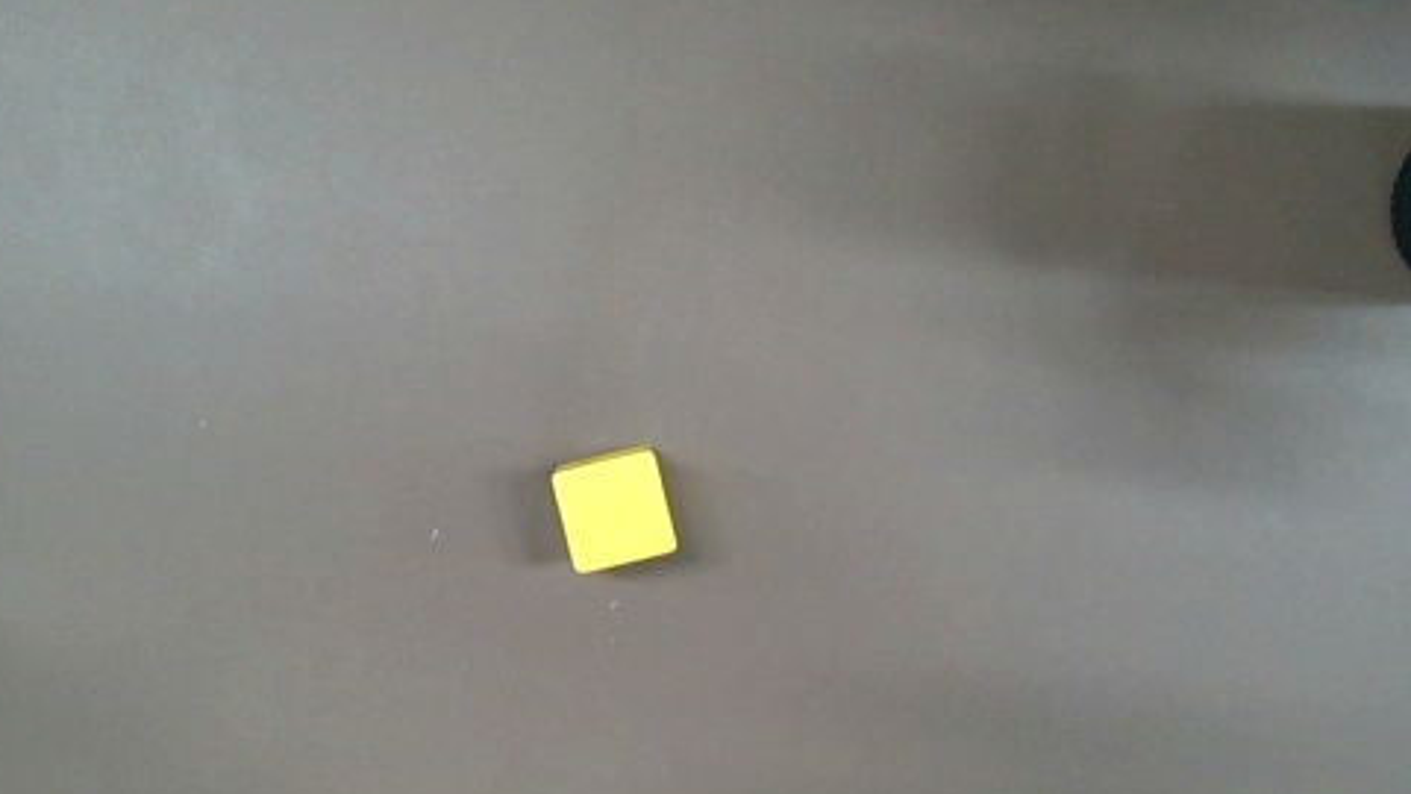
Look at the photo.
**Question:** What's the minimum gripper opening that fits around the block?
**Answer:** The estimated width of the block is 5.4 centimeters.

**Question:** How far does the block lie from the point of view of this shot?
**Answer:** Looking through the camera, the block is about 53.8 centimeters away.

